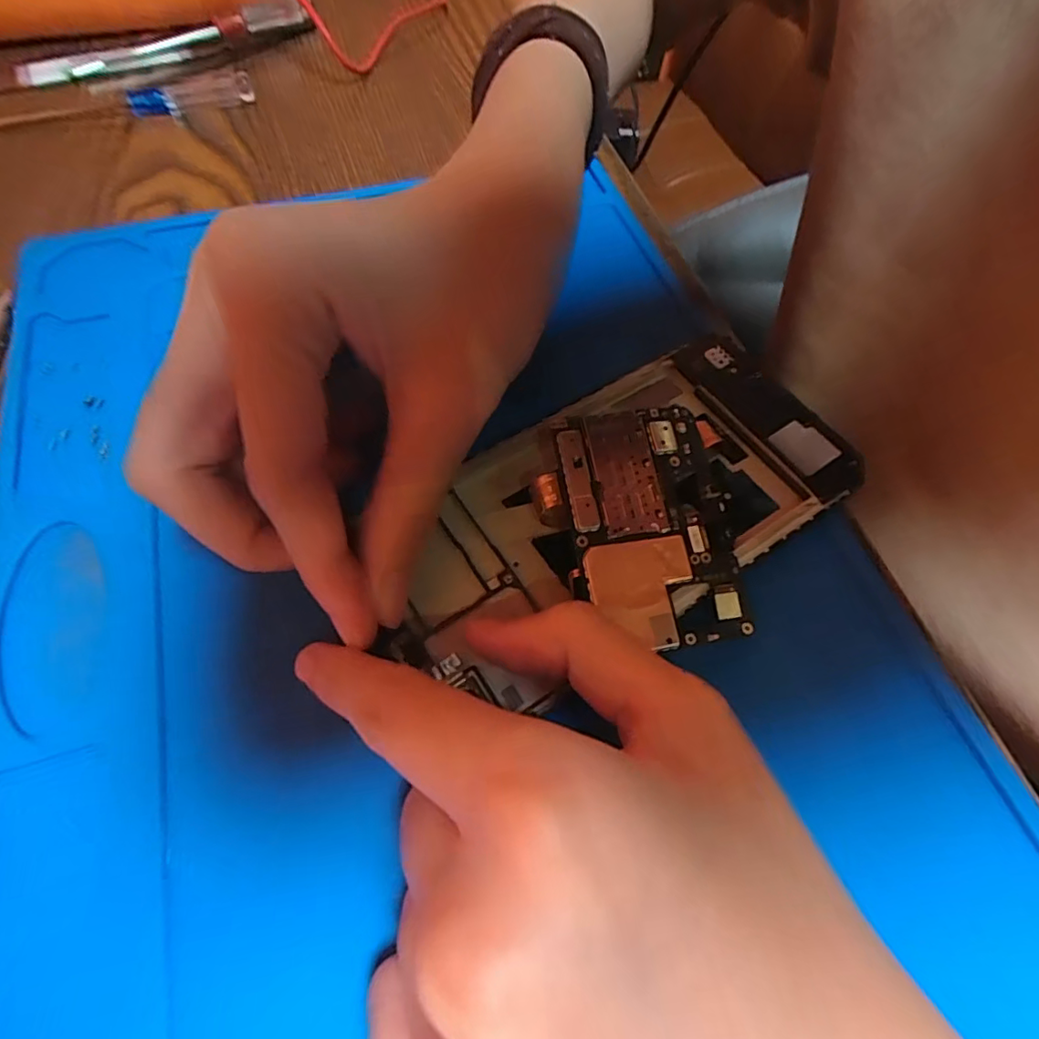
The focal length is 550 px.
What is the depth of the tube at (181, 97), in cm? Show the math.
Edge pixels: (126, 106), (252, 84)
True size ≈ 5.9 cm
Size in pixels = √((252 - 126)² + (106 - 84)²) = 128 px
Distance from the camera = focal length · true size / size in pixels = 550 · 5.9 / 128 = 25.4 cm
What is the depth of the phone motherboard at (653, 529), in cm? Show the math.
Edge pixels: (623, 411), (668, 651)
True size ≈ 6.5 cm
Size in pixels = √((668 - 623)² + (651 - 411)²) = 244 px
Distance from the camera = focal length · true size / size in pixels = 550 · 6.5 / 244 = 14.7 cm
